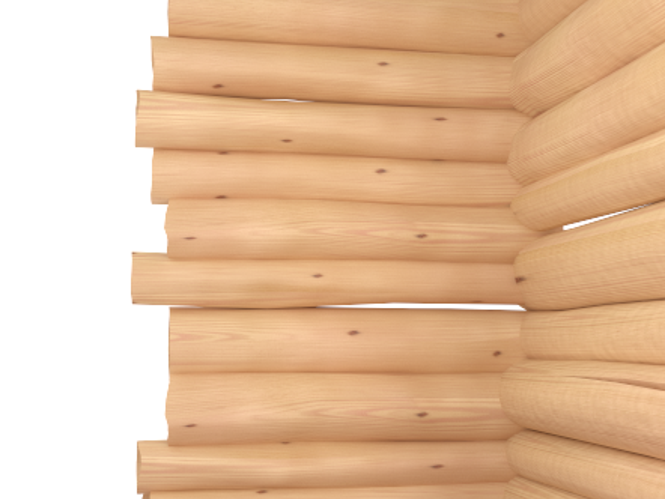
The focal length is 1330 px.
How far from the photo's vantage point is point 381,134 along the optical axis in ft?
28.0

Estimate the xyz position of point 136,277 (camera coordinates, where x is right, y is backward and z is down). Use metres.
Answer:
(-1.19, -8.41, 0.18)

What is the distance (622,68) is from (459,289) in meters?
2.33

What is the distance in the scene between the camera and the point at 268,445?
334 inches

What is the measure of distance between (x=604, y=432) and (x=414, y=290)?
7.49 ft

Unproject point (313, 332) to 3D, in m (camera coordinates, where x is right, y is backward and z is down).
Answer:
(-0.12, -8.54, 0.53)

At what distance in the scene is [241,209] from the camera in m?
8.49

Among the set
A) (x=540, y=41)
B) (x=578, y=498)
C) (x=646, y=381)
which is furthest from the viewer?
(x=540, y=41)

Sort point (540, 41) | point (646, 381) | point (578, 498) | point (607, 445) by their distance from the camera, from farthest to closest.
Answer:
point (540, 41) > point (578, 498) > point (607, 445) > point (646, 381)

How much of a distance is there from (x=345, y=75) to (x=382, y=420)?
2183 mm

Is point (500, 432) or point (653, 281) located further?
point (500, 432)

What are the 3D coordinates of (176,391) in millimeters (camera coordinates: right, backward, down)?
(-954, -8377, 881)

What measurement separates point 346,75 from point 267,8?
630 mm

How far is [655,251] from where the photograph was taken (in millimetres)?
6234

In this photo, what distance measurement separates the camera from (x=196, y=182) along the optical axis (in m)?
8.47

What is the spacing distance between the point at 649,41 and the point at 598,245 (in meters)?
1.12

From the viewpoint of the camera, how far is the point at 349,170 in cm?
860

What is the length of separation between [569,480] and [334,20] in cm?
326

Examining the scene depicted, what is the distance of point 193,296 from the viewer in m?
8.47

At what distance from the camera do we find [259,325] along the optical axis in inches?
335

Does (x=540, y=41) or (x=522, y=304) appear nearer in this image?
(x=540, y=41)

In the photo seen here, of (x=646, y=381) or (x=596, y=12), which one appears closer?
(x=646, y=381)

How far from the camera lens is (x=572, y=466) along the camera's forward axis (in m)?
7.24
